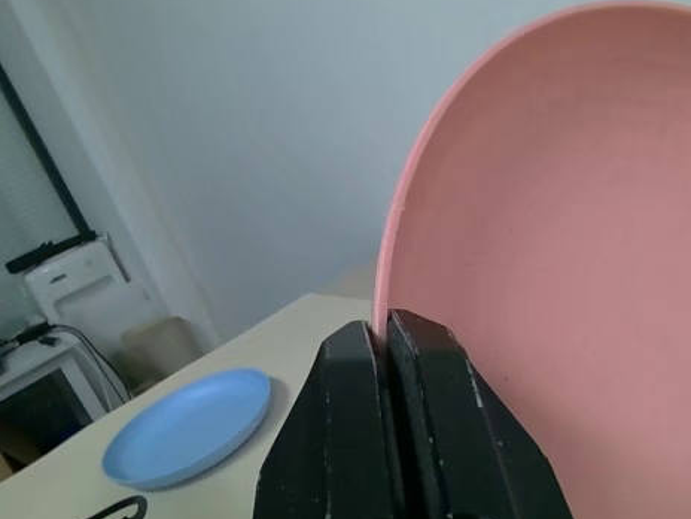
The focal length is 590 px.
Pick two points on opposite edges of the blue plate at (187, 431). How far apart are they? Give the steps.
Real span ~ 19.3 cm
Edges: (108, 476), (270, 386)
Apparent span = sqrt((270 - 108)**2 + (476 - 386)**2) = 185 px
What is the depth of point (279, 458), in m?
0.067
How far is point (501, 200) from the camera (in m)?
0.127
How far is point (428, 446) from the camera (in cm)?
6.6
